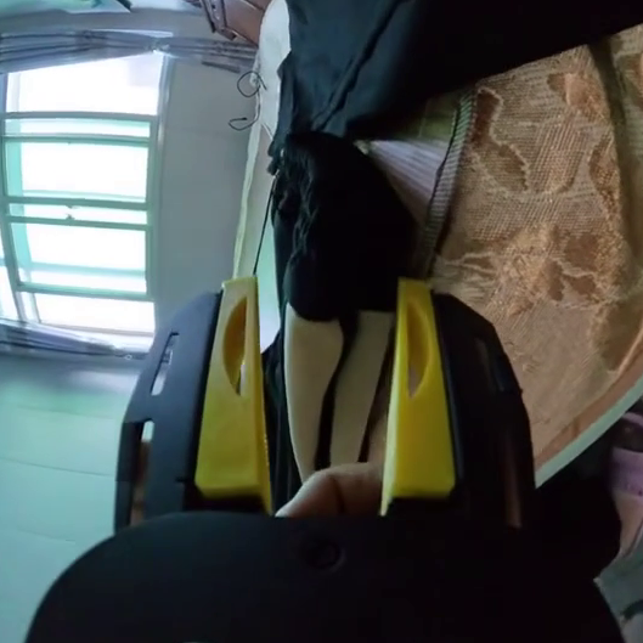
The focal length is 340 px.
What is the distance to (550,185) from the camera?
6.15 inches

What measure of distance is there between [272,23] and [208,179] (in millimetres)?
2109

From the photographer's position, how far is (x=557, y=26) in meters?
0.097

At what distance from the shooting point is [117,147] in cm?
239.0

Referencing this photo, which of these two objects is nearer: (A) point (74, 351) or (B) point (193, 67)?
(B) point (193, 67)

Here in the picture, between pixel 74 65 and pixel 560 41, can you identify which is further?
pixel 74 65

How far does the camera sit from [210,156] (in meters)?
2.545

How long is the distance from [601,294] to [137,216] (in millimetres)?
3369

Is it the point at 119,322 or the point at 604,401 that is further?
the point at 119,322

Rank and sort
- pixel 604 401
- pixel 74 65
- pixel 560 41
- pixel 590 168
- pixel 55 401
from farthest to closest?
pixel 55 401 > pixel 74 65 > pixel 604 401 > pixel 590 168 > pixel 560 41

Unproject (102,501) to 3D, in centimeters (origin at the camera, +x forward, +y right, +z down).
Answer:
(238.9, -190.5, 158.6)

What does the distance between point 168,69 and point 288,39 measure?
2164 mm

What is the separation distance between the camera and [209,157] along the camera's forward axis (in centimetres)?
254.9

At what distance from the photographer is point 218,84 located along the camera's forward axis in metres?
2.204

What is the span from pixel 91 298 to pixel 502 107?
3994mm

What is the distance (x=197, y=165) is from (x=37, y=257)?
6.484 feet

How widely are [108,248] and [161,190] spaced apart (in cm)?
87.9

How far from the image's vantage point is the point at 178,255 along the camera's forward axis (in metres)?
3.020

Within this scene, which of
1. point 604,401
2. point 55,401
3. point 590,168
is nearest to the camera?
point 590,168

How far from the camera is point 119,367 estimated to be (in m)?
3.546

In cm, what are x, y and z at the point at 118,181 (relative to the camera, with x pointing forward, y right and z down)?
(257.4, -183.4, -121.7)

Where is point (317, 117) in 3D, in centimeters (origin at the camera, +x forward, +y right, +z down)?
(47.4, -0.8, -31.9)

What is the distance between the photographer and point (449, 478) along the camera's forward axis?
0.063 meters
